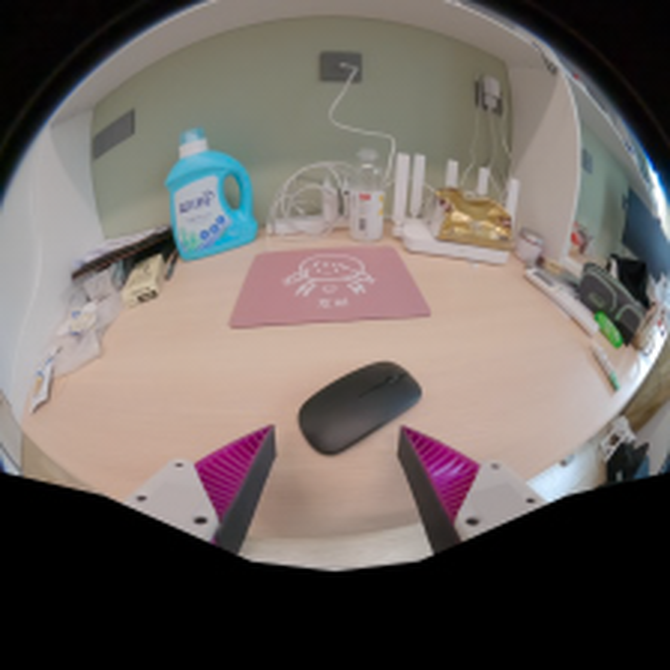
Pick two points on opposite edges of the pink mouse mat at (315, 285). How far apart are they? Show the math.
Actual span ≈ 25.8 cm
Edges: (241, 290), (411, 280)
Span in the image = √((411 - 241)² + (290 - 280)²) = 170 px
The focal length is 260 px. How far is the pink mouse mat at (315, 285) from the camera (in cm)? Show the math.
Depth = focal length × actual span / span in the image = 260 × 25.8 / 170 = 39.5 cm
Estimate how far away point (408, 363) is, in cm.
26.6
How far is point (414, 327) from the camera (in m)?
0.31
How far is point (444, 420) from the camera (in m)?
0.21
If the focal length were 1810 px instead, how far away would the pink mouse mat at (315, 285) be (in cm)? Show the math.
Depth = focal length × actual span / span in the image = 1810 × 25.8 / 170 = 274.7 cm
